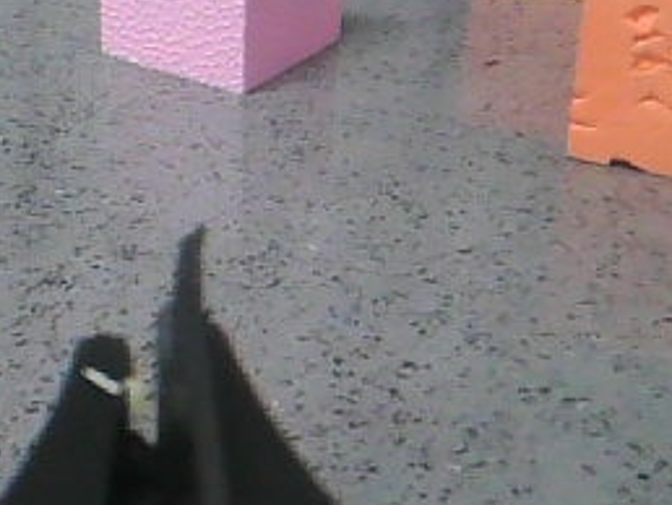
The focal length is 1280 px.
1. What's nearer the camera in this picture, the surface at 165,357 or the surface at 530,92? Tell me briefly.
I'd say the surface at 165,357.
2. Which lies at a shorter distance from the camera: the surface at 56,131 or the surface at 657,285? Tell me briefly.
The surface at 657,285 is the nearer one.
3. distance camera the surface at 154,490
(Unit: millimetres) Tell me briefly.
It's roughly 98 millimetres from the lens.
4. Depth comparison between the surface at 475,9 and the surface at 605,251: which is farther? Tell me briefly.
The surface at 475,9 lies farther out.
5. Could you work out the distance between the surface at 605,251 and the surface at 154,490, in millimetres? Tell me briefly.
Estimated: 259 millimetres.
